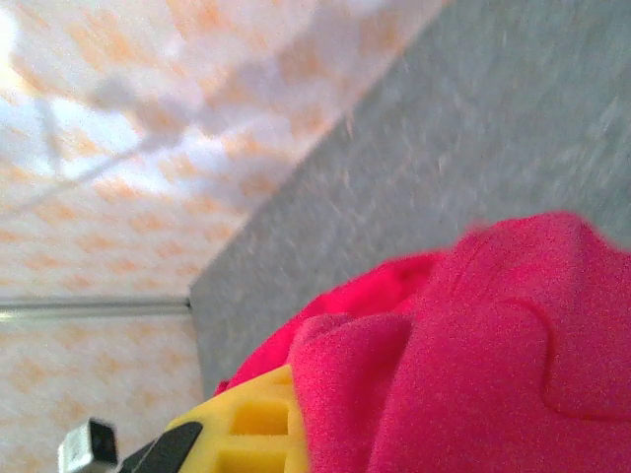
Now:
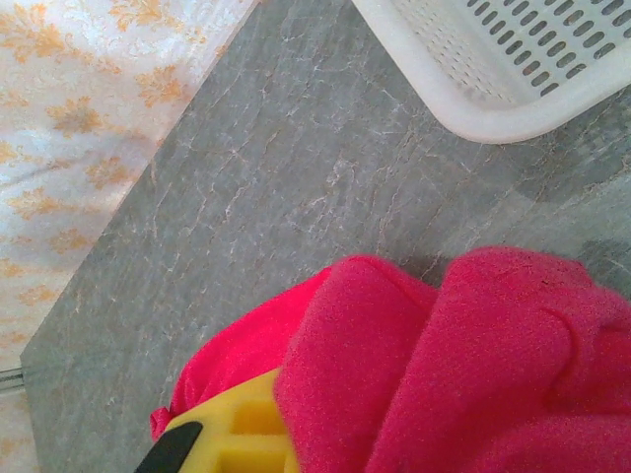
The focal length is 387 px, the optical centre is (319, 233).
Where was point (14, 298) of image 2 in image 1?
[201, 232]
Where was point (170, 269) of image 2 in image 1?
[362, 219]
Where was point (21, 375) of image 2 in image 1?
[188, 304]
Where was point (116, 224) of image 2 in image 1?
[301, 172]
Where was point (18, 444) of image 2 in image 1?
[184, 361]
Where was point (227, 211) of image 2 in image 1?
[441, 163]
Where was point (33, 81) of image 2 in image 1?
[277, 22]
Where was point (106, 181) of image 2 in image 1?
[303, 129]
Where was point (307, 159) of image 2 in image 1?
[561, 107]
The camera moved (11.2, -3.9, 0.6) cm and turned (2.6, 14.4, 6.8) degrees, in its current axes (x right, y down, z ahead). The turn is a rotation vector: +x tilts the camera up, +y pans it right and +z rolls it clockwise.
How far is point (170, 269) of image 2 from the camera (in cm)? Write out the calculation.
Match in image 1: (362, 219)
Lens distortion: small
Without the rotation = (362, 219) rotated by (-2.6, -14.4, -6.8) degrees = (263, 237)
Shift in x = 263 - 170 = 93 px
Pixels from centre = 263 - 319 = -56 px
Depth = (focal length * move right - pixels from centre * move ahead) / shift = (387 * 11.2 - (-56) * 0.6) / 93 = (4334.4 - (-33.6)) / 93 = 4368 / 93 = 47.0 cm
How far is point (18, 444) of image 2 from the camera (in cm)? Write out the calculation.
Match in image 1: (184, 361)
Lens distortion: small
Without the rotation = (184, 361) rotated by (-2.6, -14.4, -6.8) degrees = (79, 423)
Shift in x = 79 - 18 = 61 px
Pixels from centre = 79 - 319 = -240 px
Depth = (focal length * move right - pixels from centre * move ahead) / shift = (387 * 11.2 - (-240) * 0.6) / 61 = (4334.4 - (-144)) / 61 = 4478.4 / 61 = 73.4 cm
